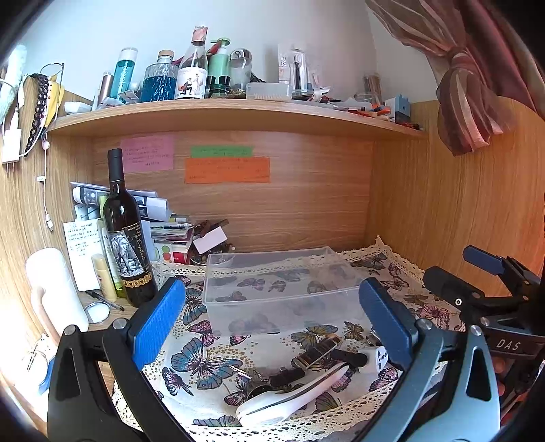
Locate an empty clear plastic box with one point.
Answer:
(273, 289)

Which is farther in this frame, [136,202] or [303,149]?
[303,149]

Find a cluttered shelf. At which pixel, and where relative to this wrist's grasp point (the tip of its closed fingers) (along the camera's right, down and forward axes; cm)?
[221, 116], offset (-8.2, -20.2, 17.1)

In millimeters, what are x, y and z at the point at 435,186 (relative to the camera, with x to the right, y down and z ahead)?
(359, -74, 353)

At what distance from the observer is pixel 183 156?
446mm

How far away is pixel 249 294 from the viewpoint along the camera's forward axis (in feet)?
1.282

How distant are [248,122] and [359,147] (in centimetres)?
34.9

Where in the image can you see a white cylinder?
(56, 289)

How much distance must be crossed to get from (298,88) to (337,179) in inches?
10.59

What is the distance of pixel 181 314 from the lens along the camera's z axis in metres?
0.312

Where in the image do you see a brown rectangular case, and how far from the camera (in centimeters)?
(318, 354), 24.1 centimeters

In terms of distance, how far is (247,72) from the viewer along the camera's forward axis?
0.337 metres

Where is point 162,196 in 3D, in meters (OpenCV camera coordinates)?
(-0.268, -0.058, 0.458)

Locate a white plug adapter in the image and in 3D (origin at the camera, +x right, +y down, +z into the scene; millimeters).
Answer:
[376, 357], at (130, 172, 195)

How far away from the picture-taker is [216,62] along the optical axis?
13.25 inches

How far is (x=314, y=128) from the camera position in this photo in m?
0.405

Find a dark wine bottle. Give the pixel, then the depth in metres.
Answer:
(126, 235), 0.281 metres

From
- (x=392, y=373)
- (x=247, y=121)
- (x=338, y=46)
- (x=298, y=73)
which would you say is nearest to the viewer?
(x=392, y=373)

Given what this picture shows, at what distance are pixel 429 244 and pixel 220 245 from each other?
1.601ft

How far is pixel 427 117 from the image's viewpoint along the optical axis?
337 mm

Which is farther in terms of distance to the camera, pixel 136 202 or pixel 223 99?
pixel 136 202

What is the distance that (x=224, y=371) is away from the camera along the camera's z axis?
215 mm

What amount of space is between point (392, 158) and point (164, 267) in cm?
61.3
